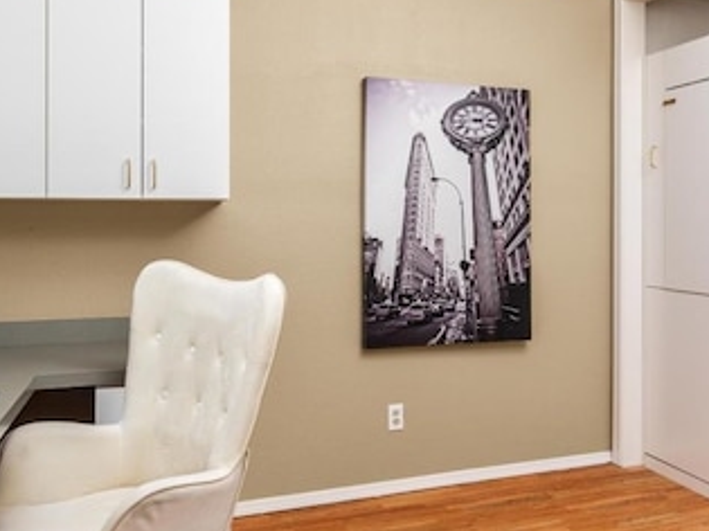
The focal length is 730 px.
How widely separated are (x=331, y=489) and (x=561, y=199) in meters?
1.70

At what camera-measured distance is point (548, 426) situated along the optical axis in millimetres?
3462

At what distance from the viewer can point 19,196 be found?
2510 millimetres

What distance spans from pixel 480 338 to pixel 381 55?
4.41ft

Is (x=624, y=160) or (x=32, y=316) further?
(x=624, y=160)

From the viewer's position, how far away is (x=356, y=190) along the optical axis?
316 centimetres

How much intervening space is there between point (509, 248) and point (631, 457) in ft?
4.02

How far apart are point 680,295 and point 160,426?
2327 mm

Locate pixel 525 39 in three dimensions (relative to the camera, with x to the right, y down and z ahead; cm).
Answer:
(82, -107, 333)

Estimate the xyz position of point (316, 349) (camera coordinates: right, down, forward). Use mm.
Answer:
(-149, 356, 3155)

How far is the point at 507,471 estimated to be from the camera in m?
3.41

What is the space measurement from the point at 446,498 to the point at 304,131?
66.9 inches

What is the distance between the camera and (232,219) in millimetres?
3028

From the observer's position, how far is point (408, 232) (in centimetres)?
318

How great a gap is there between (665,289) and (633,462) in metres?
0.88

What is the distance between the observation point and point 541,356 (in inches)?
135

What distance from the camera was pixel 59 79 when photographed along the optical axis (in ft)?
8.26

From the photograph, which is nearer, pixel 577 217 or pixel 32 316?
pixel 32 316

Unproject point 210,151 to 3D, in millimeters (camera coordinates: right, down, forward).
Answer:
(-502, -409, 2667)

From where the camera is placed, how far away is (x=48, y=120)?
2519mm
